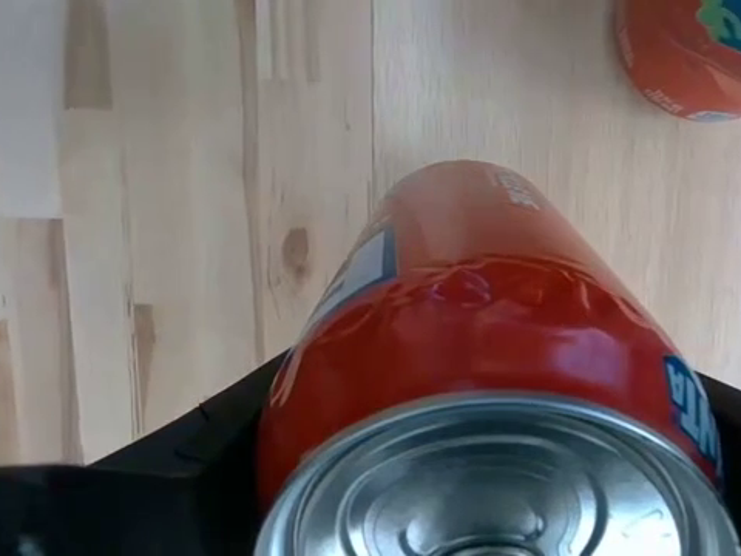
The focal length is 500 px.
What's the range from the camera to the can near [724, 59]? Answer in a sentence.
=> The distance from the camera to the can near [724, 59] is 11.7 cm.
What move in the plane normal to the approach direction makes the tool tip face the can near [724, 59] head-on? Answer in a sentence.
=> The horizontal and vertical correction to target the can near [724, 59] is 5.8 cm right and 6.3 cm up.
